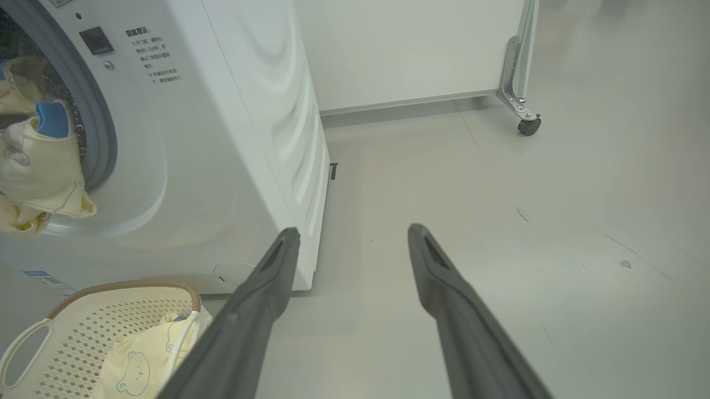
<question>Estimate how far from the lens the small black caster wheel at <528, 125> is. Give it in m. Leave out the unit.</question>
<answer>0.806</answer>
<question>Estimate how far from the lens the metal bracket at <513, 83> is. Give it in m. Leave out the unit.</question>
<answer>0.906</answer>
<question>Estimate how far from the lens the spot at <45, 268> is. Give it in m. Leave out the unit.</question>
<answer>0.499</answer>
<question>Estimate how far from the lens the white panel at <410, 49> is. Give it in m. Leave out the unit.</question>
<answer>0.833</answer>
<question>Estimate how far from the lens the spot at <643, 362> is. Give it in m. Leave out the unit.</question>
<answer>0.384</answer>
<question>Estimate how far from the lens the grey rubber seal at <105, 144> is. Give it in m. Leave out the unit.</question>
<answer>0.317</answer>
